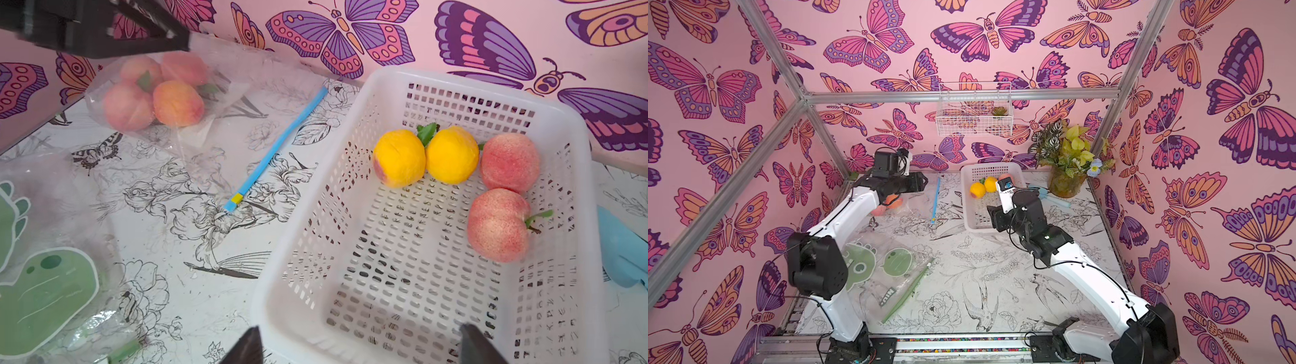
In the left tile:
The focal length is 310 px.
How far do I need to slide sideways to line up with the green-zipper bag @ column 40, row 300 in centimeters? No need to be exact.
Answer:
left 36
please estimate depth for the white basket @ column 309, row 271
Answer in centimeters. No need to be exact. Just the number.
Answer:
31
Would the gripper still be short of the green-zipper bag @ column 40, row 300 after advancing 11 centimetres in the direction it points?
Answer:
Yes.
Would the gripper have to move left or right to meet the white basket @ column 309, row 271?
Answer:
left
